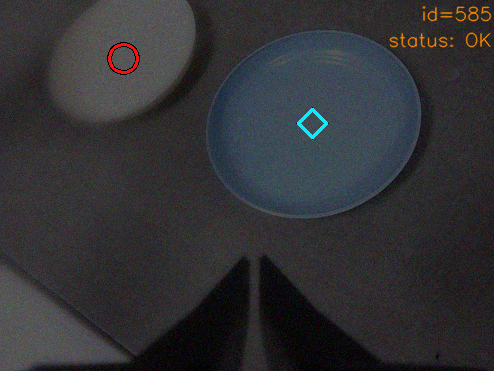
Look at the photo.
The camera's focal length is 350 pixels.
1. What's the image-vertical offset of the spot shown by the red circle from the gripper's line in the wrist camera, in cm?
6.1 cm up
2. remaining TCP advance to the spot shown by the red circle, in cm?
37.0 cm
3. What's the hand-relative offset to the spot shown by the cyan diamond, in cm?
5.9 cm to the right, 0.3 cm up and 24.2 cm forward
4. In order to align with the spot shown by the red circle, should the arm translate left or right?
left
